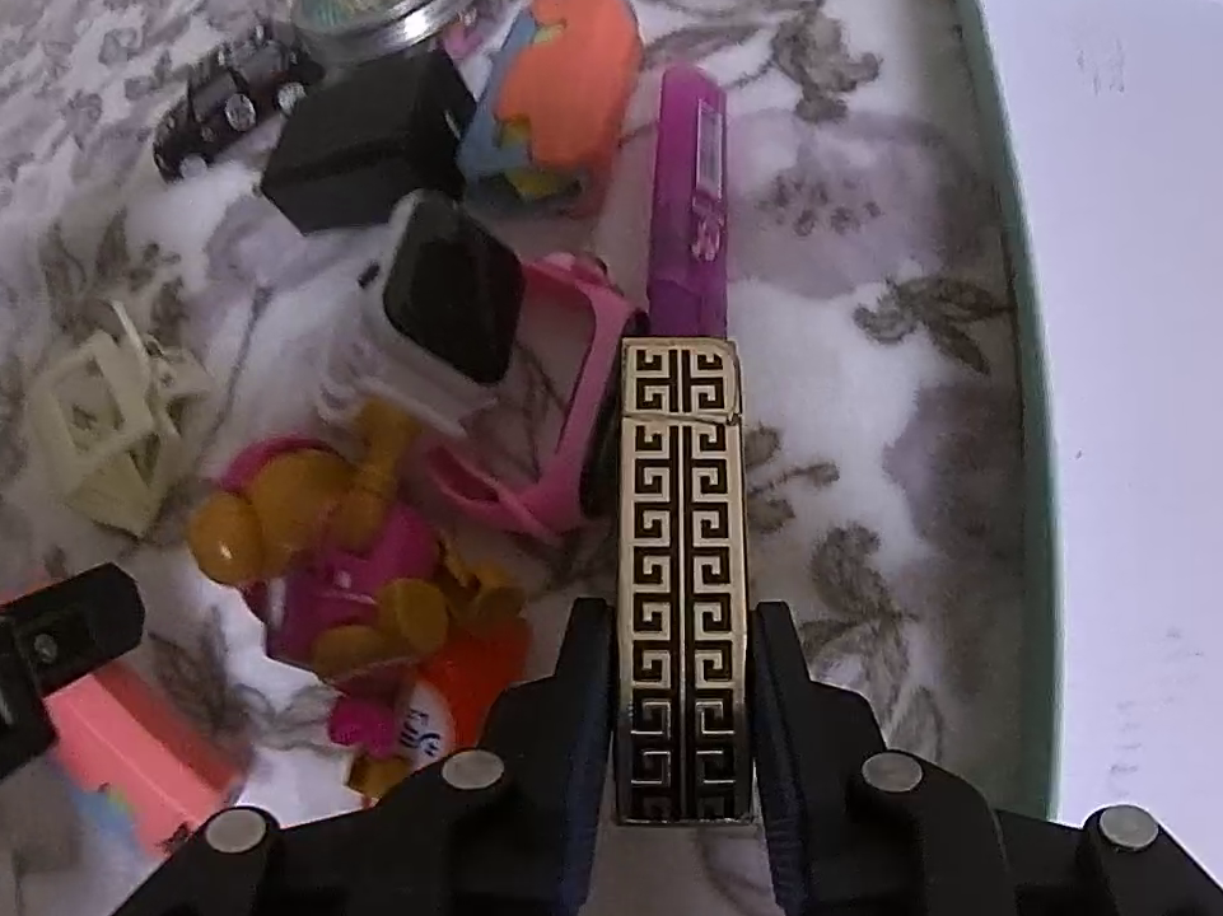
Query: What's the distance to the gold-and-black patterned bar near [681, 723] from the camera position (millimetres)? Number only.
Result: 104
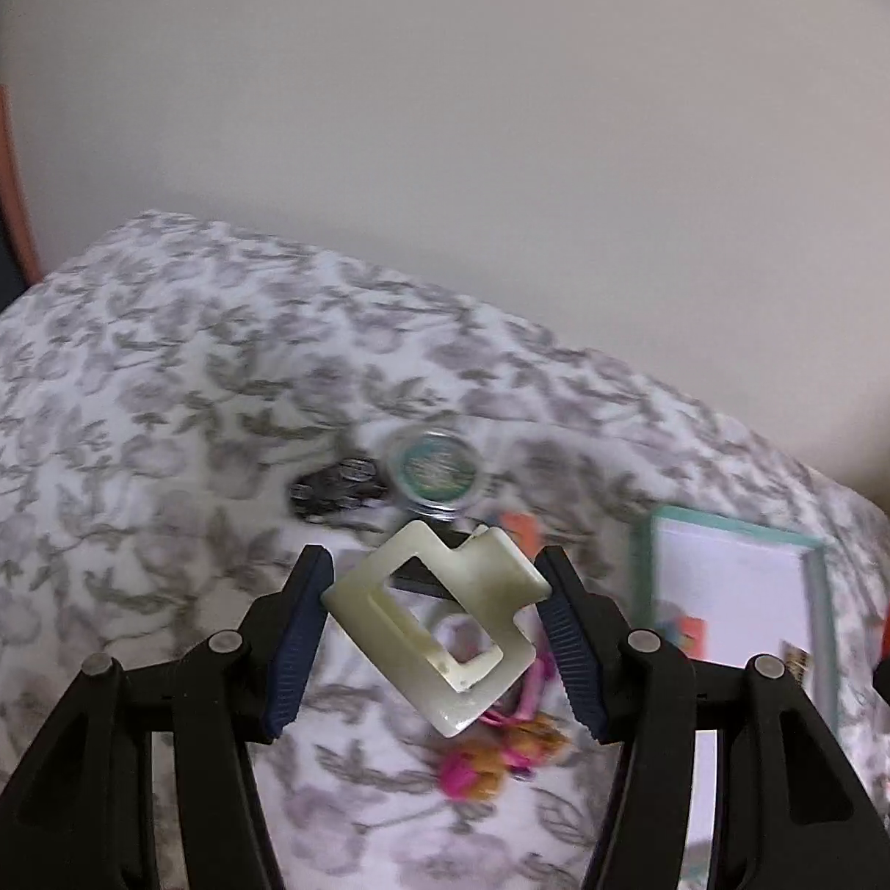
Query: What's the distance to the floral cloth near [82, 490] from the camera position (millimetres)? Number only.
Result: 291
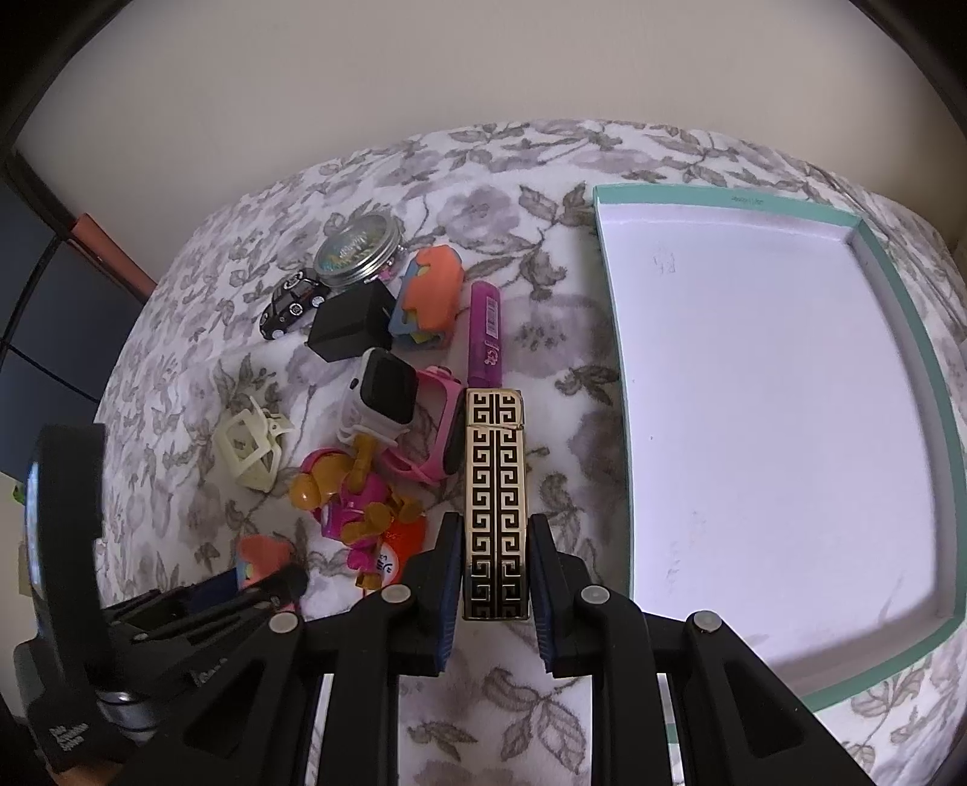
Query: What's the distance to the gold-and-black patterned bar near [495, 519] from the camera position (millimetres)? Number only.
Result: 111
